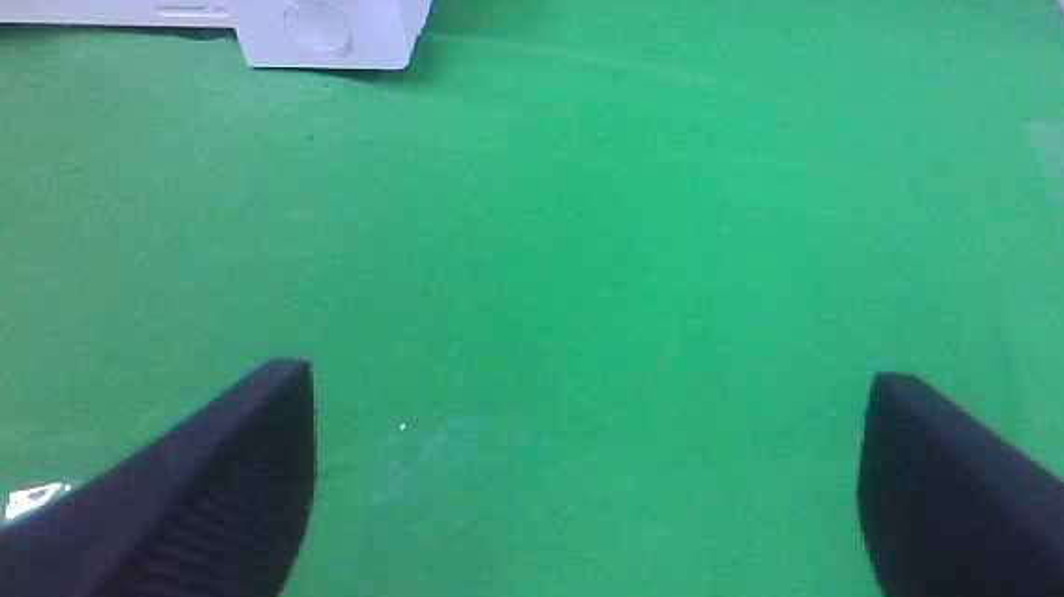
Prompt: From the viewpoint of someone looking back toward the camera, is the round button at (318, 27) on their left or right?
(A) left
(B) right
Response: (B)

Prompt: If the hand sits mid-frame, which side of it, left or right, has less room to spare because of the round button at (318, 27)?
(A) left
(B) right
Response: (A)

